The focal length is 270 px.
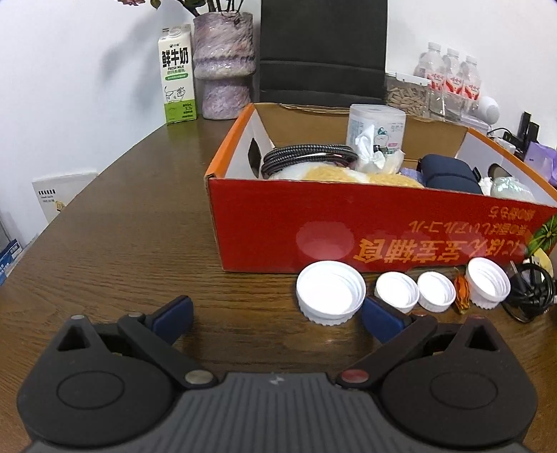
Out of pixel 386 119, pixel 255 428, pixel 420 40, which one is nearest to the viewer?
pixel 255 428

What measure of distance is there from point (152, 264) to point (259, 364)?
4.56 inches

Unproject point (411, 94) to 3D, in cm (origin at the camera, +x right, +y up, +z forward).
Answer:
(29.0, 29.1, 48.1)

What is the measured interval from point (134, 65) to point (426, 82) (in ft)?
2.399

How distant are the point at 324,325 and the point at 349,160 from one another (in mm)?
146

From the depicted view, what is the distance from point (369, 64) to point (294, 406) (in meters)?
0.576

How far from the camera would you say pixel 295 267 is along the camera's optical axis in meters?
0.175

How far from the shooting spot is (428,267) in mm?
178

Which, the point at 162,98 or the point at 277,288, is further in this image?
the point at 162,98

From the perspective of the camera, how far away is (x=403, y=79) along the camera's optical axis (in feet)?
1.493

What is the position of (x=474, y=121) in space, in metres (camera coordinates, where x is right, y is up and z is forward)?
(0.462, 0.251, 0.468)

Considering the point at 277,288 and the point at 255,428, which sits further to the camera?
the point at 277,288

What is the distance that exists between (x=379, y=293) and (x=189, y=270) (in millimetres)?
133

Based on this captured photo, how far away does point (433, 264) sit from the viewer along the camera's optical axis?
17.1 centimetres

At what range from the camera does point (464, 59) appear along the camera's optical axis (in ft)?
1.578

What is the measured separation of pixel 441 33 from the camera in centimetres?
45.3

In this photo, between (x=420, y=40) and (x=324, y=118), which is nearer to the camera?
(x=324, y=118)

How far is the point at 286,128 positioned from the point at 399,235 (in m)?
0.240

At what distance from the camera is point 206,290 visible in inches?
6.76

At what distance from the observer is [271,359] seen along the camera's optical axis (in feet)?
0.434

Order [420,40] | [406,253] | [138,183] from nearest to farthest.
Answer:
[406,253], [138,183], [420,40]

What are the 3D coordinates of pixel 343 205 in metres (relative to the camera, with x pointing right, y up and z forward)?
(0.035, 0.011, 0.142)

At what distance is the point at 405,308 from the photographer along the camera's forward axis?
14.5cm
